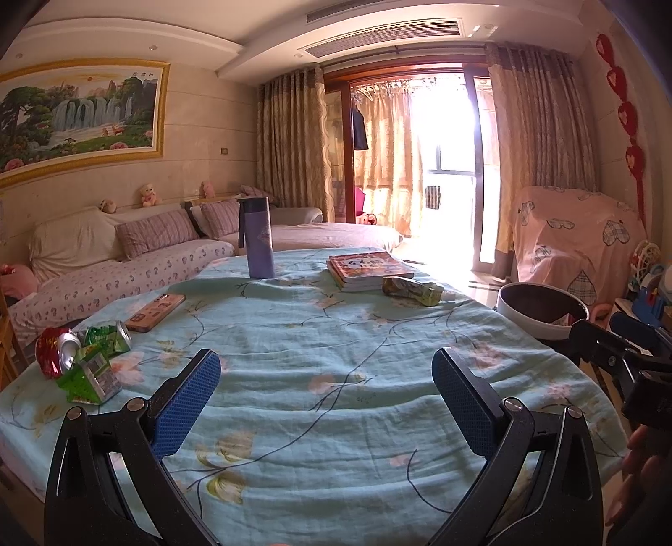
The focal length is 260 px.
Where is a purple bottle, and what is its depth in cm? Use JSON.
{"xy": [256, 243], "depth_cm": 56.5}
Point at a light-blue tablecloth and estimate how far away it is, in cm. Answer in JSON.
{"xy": [336, 349], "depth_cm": 33.2}
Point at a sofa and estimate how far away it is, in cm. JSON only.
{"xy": [124, 264], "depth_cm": 137.8}
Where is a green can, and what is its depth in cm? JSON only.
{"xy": [107, 336], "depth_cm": 29.0}
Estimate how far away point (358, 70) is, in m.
2.04
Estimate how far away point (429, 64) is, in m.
1.71
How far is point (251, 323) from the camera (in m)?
0.40
